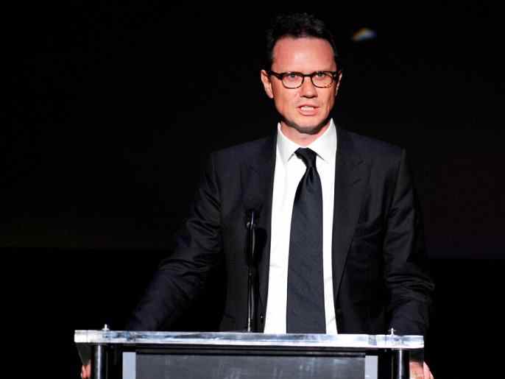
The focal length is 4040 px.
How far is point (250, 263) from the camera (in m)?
7.575
